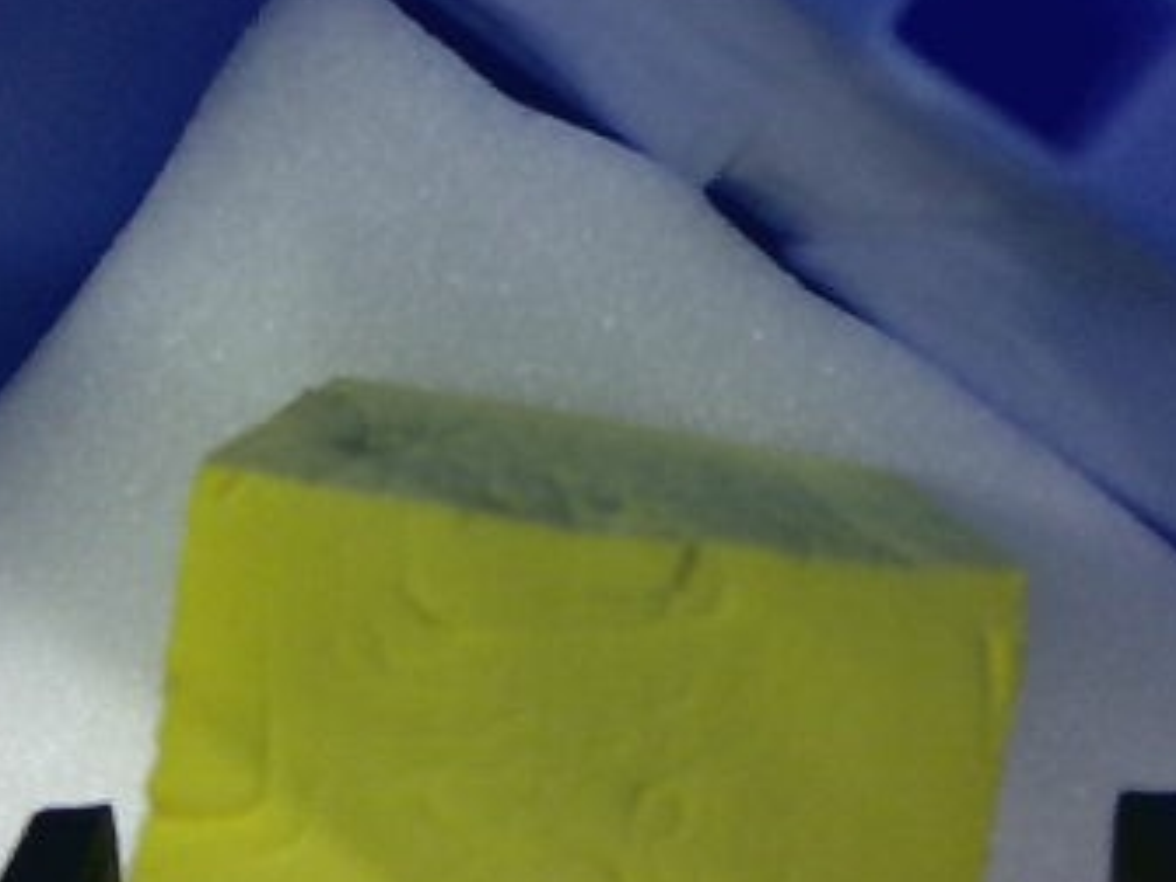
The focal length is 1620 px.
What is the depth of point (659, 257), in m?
0.179
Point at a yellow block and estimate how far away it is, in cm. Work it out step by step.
Location: (582, 754)
Edge pixels: (165, 726), (980, 863)
Span in the image = √((980 - 165)² + (863 - 726)²) = 826 px
Real span ≈ 6.0 cm
Distance from the camera = focal length · real span / span in the image = 1620 · 6.0 / 826 = 11.8 cm
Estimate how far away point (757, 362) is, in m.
0.178
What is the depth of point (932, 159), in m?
0.082
